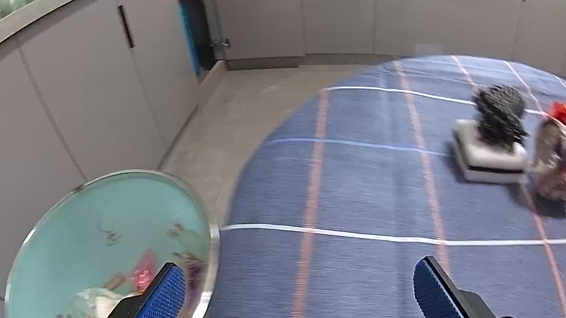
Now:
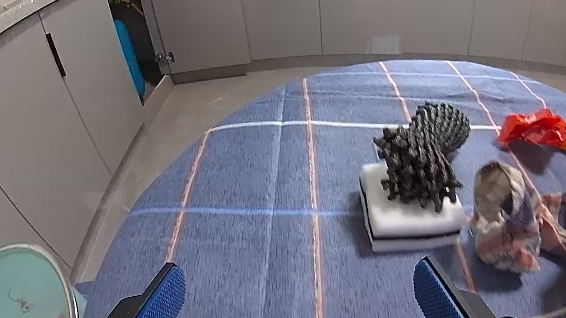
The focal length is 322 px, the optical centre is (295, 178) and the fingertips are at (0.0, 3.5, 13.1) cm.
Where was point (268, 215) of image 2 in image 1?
[389, 149]
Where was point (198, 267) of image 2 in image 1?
[342, 178]
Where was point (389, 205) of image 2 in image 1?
[480, 145]
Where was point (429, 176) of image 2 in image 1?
[507, 124]
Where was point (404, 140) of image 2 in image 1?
[492, 100]
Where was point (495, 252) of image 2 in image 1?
[549, 184]
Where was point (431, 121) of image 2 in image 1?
[503, 94]
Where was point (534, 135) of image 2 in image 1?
out of view
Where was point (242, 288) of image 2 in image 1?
[378, 195]
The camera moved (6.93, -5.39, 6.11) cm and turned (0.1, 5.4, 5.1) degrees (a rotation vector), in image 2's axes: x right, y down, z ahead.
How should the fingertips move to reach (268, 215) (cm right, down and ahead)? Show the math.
Same point in image 1: (389, 149)
Lens distortion: small
Without the rotation = (389, 149) rotated by (-0.1, -5.4, -5.1) degrees = (354, 143)
Shift in x = 354 - 268 = 86 px
Pixels from centre = 354 - 295 = 59 px
Depth = (focal length · move right - pixels from centre · move ahead) / shift = (322 · 6.93 - 59 · 6.11) / 86 = (2231.46 - 360.49) / 86 = 1870.97 / 86 = 21.8 cm
Right of the camera = (x - centre x) · depth / focal length = (268 - 295) · 21.8 / 322 = -1.8 cm
Down from the camera = (y - centre y) · depth / focal length = (215 - 178) · 21.8 / 322 = 2.5 cm
From the fingertips = (right, down, depth) - fingertips = (-1.8, 2.5, 21.8) - (0.0, 3.5, 13.1) = (-1.8, -1.0, 8.7) cm
Would the fingertips close on that exact spot? no
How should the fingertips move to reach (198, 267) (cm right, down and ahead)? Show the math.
Same point in image 1: (342, 178)
Lens distortion: small
Without the rotation = (342, 178) rotated by (-0.1, -5.4, -5.1) degrees = (311, 176)
Shift in x = 311 - 198 = 113 px
Pixels from centre = 311 - 295 = 16 px
Depth = (focal length · move right - pixels from centre · move ahead) / shift = (322 · 6.93 - 16 · 6.11) / 113 = (2231.46 - 97.76) / 113 = 2133.7 / 113 = 18.9 cm
Right of the camera ≈ -6.0 cm
Down from the camera ≈ 5.5 cm
From the fingertips = (right, down, depth) - fingertips = (-6.0, 5.5, 18.9) - (0.0, 3.5, 13.1) = (-6.0, 2.0, 5.8) cm
Would the fingertips close on that exact spot? no
